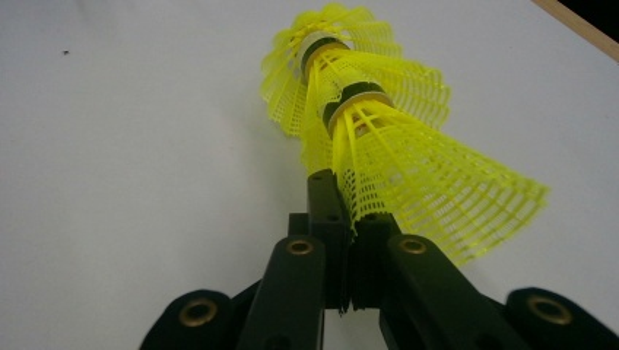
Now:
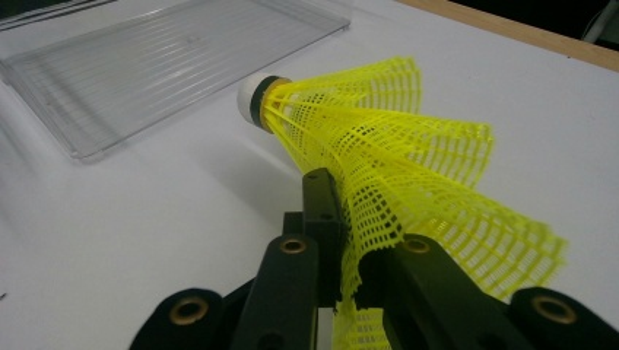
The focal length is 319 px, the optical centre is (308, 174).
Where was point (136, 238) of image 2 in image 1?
[173, 55]
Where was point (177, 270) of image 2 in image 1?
[196, 86]
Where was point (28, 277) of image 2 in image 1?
[87, 49]
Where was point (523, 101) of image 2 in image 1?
[550, 83]
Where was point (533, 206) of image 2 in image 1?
[508, 156]
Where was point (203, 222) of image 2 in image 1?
[229, 64]
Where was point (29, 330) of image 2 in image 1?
[80, 80]
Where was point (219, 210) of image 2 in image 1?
[245, 61]
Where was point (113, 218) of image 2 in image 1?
[160, 35]
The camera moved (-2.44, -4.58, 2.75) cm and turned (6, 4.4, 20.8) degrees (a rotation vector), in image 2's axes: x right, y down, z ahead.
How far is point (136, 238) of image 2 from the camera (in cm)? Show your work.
Same point in image 1: (173, 55)
Lens distortion: small
Corrected for the turn = (173, 55) rotated by (-6, -4.4, -20.8) degrees = (119, 147)
Disparity in y = 147 − 238 = -91 px
Pixels from centre = 147 − 174 = -27 px
Depth = (focal length × move down − pixels from centre × move ahead) / disparity = (319 × (-4.58) − (-27) × 2.75) / (-91) = (-1461.02 − (-74.25)) / (-91) = -1386.77 / (-91) = 15.2 cm
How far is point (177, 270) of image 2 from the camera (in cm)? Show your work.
Same point in image 1: (196, 86)
Lens distortion: small
Corrected for the turn = (196, 86) rotated by (-6, -4.4, -20.8) degrees = (152, 168)
Disparity in y = 168 − 270 = -102 px
Pixels from centre = 168 − 174 = -6 px
Depth = (focal length × move down − pixels from centre × move ahead) / disparity = (319 × (-4.58) − (-6) × 2.75) / (-102) = (-1461.02 − (-16.5)) / (-102) = -1444.52 / (-102) = 14.2 cm
